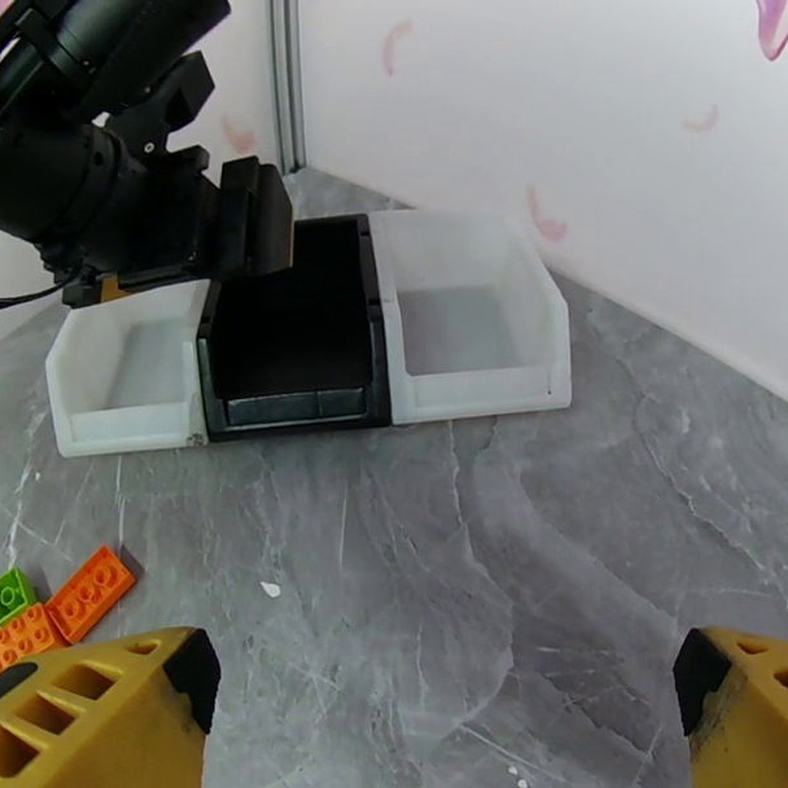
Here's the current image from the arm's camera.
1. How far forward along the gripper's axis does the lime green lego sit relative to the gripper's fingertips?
99 millimeters
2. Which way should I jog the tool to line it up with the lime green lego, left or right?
left
